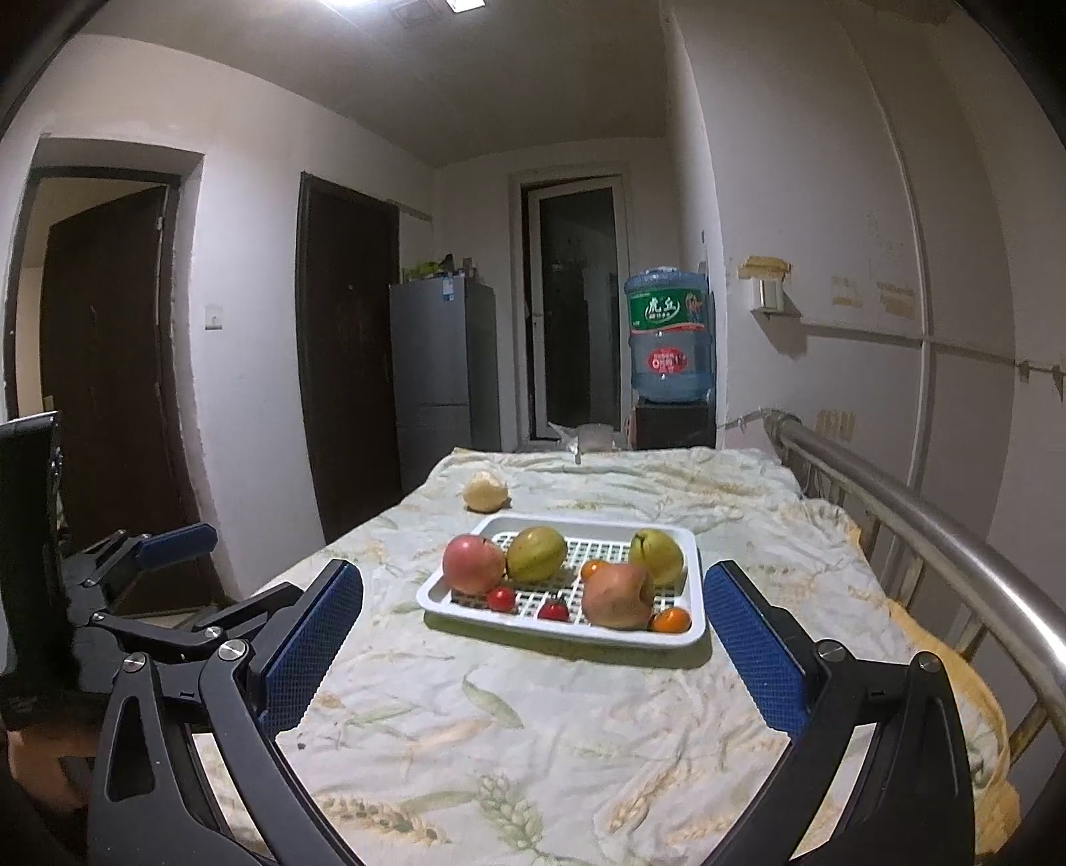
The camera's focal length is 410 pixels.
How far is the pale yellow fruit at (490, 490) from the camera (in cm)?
75.0
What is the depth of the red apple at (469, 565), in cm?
48.0
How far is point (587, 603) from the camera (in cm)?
38.6
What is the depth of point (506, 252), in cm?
261.3
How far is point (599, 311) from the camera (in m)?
2.78
